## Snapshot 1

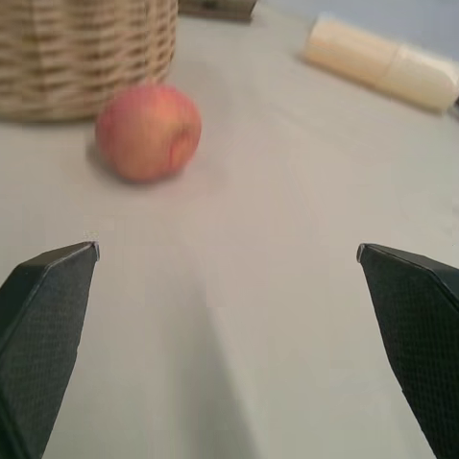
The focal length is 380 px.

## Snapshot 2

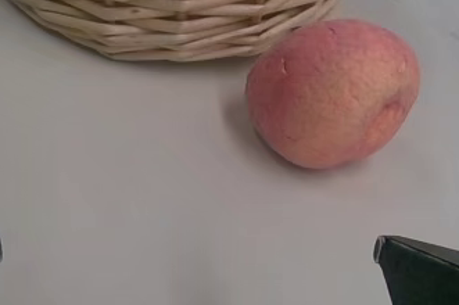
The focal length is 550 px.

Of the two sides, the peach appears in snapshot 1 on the left.
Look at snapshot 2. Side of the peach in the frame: right.
